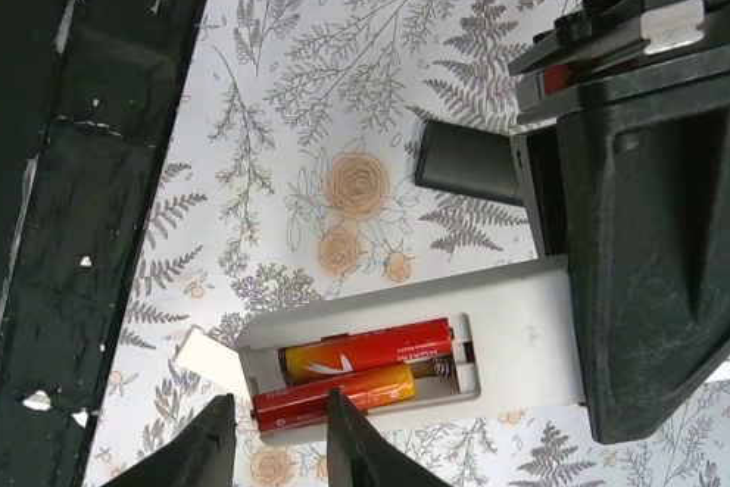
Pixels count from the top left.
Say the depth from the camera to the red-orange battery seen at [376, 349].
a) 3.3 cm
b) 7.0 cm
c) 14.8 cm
c

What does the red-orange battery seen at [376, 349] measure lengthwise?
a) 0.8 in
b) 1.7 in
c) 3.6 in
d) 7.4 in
b

